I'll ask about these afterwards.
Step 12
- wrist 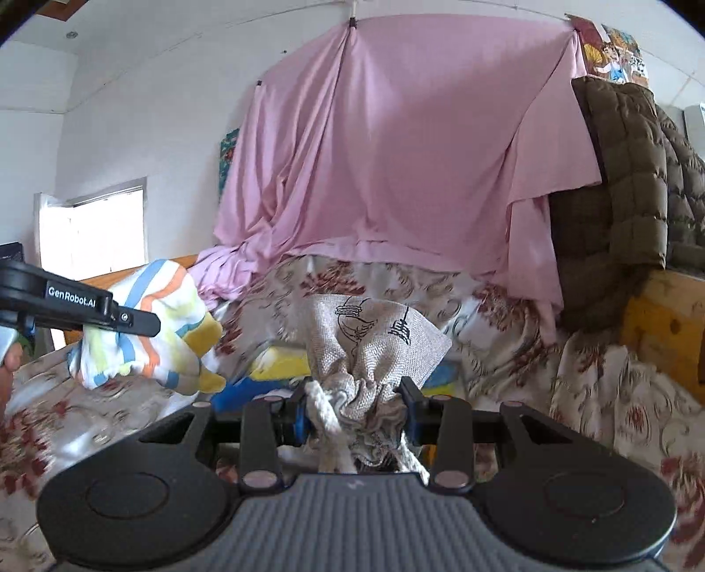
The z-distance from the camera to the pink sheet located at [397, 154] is 950 mm.
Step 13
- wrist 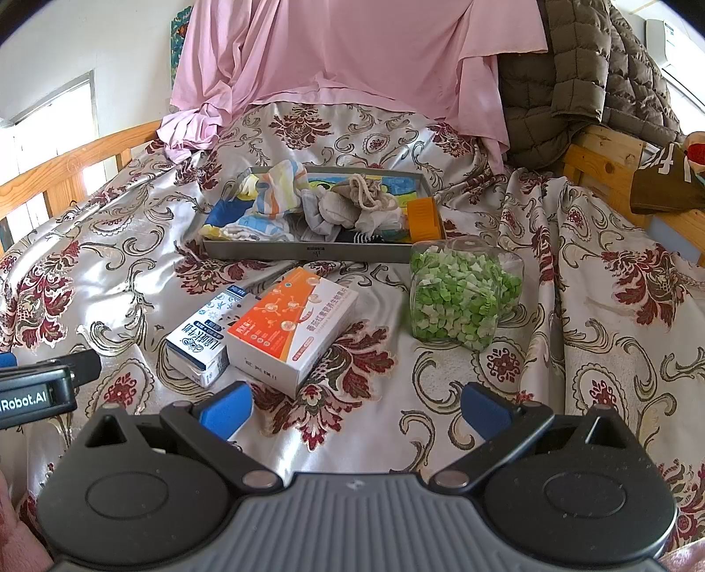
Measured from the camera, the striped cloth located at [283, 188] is 429 mm away.
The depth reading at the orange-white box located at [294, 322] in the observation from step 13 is 291 mm.
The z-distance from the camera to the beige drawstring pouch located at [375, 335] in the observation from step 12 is 146 mm.
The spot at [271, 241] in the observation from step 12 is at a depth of 977 mm.
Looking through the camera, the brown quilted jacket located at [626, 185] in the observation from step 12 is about 449 mm away.
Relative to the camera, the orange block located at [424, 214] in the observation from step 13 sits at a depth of 463 mm.
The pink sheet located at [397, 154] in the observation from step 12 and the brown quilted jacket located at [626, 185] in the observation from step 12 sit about 688 mm from each other.
